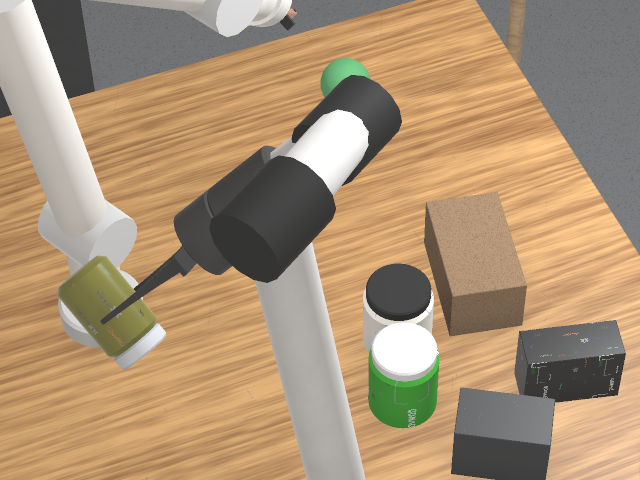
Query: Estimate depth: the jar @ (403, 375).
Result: ~202 cm
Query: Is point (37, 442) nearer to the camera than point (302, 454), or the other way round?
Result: point (302, 454)
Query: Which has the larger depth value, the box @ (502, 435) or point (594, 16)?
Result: point (594, 16)
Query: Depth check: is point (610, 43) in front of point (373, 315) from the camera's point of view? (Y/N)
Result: N
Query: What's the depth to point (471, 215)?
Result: ~220 cm
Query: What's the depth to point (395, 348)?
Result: ~204 cm
